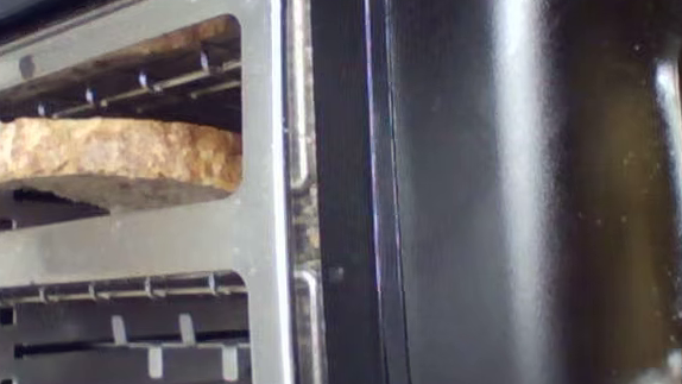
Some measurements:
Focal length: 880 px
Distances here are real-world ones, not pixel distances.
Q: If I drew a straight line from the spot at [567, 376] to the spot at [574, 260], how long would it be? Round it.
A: 1 inch
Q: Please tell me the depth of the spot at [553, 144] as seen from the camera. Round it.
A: 7 inches
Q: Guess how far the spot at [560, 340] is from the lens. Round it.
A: 7 inches
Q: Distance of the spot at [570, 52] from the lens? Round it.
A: 7 inches
